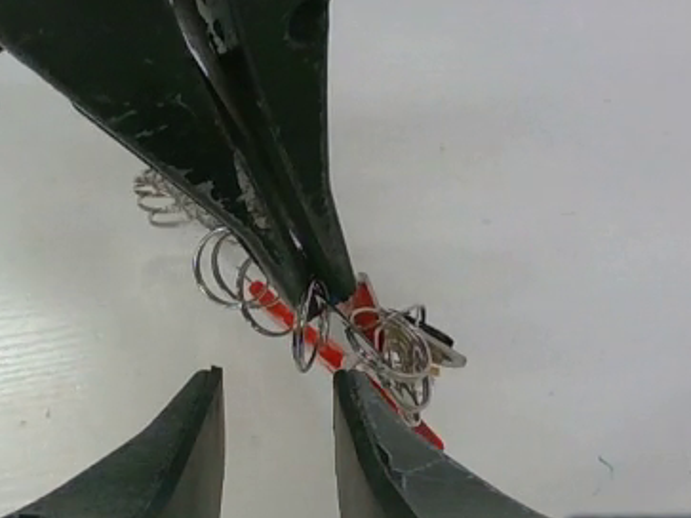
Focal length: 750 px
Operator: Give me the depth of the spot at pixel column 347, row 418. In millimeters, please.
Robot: 119 millimeters
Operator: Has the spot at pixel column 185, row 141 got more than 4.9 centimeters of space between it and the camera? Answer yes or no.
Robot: yes
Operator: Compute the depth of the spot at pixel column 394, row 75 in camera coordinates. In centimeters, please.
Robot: 38.3 centimeters
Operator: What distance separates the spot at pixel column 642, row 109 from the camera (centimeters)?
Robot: 40.9 centimeters
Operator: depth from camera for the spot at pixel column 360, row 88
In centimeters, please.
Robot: 37.6 centimeters
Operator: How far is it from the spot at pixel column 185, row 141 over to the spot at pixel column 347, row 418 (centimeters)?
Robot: 5.2 centimeters
